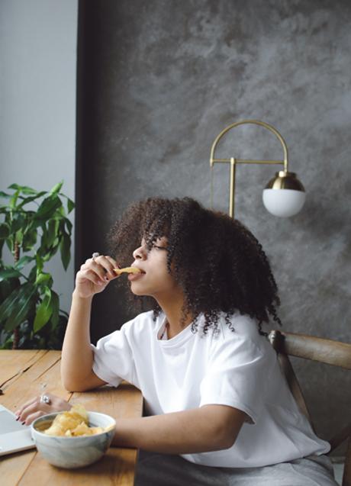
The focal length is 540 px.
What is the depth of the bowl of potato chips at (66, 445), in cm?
85.6
